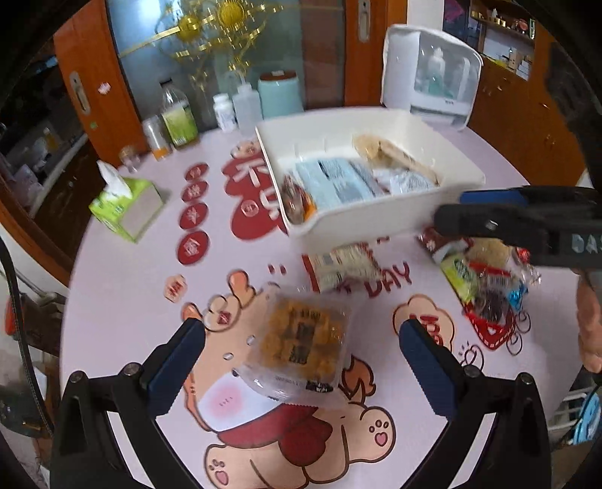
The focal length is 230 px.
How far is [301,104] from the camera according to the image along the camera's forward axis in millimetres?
491

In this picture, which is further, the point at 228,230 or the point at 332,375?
the point at 228,230

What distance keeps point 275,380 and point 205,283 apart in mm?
161

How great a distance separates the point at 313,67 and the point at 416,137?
0.37 meters

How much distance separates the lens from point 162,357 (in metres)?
0.07

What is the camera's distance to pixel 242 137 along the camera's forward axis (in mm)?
494

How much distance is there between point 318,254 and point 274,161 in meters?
0.23

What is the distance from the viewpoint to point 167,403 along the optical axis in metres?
0.07

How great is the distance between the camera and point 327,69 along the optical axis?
508mm

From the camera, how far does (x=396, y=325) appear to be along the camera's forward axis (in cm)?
24.0

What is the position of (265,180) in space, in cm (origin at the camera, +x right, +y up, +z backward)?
(-5.9, 13.0, -39.0)

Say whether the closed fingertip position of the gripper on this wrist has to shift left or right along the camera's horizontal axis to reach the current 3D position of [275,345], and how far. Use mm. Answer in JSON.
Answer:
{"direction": "left", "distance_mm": 21}

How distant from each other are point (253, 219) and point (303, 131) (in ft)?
0.64

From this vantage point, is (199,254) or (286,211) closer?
(286,211)

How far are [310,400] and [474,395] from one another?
156 millimetres

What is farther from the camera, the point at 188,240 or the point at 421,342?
the point at 188,240

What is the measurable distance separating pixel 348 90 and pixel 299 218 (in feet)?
1.83

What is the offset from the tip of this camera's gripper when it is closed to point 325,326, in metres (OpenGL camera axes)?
(0.024, -0.031, -0.076)

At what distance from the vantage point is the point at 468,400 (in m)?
0.05

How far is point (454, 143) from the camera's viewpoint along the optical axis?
1.556ft

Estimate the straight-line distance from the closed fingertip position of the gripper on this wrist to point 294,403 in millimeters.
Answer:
107

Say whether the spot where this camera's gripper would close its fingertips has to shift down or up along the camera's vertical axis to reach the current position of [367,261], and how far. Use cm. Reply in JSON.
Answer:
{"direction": "up", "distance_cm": 2.8}

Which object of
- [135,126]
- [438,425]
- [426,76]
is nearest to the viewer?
[438,425]

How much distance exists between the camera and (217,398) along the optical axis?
0.20 m

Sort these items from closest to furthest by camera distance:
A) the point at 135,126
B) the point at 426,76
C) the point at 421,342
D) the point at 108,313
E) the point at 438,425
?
the point at 421,342
the point at 438,425
the point at 108,313
the point at 426,76
the point at 135,126

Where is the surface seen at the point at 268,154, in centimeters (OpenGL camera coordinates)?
(-5.7, 19.0, -40.4)

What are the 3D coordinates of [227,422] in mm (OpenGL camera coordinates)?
(-75, -176, -188)
